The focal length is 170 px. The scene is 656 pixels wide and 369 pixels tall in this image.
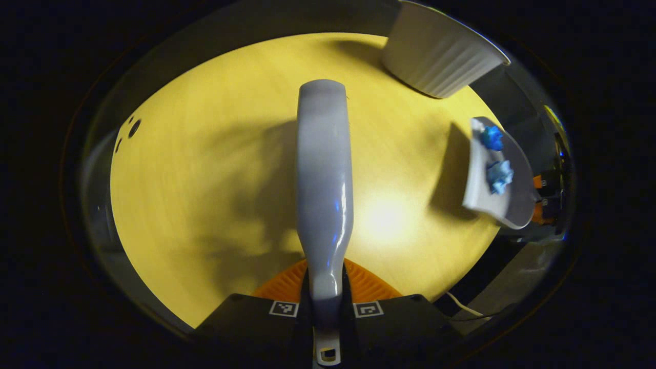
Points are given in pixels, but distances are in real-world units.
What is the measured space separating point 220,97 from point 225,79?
4.8 cm

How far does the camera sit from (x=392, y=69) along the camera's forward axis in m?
0.193

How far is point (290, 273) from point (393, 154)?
17.1 centimetres

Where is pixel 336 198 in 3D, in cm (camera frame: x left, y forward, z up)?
(-0.5, 8.3, -0.6)

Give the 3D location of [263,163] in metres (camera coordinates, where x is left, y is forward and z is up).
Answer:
(0.063, 0.152, 0.028)

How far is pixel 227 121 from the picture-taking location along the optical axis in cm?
15.0

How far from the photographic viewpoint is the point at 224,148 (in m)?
0.147

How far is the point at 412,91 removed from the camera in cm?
20.0

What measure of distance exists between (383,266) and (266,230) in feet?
0.444

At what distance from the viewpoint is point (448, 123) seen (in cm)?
20.1

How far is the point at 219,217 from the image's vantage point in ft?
0.458

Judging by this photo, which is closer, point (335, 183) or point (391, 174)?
point (335, 183)

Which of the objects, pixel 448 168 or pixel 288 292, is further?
pixel 448 168

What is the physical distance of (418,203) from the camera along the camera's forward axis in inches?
6.87

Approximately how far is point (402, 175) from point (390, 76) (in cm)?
19.9

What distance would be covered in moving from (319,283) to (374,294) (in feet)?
0.108

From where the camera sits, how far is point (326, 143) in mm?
83

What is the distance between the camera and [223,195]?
0.469 feet

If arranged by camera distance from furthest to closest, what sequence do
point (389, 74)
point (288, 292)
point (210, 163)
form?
point (389, 74) > point (210, 163) > point (288, 292)

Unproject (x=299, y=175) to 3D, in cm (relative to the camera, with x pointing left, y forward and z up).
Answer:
(1.5, 8.5, 0.8)

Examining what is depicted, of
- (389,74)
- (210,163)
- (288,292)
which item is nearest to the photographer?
(288,292)

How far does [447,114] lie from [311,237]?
31.3 centimetres

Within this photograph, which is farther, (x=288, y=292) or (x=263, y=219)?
(x=263, y=219)
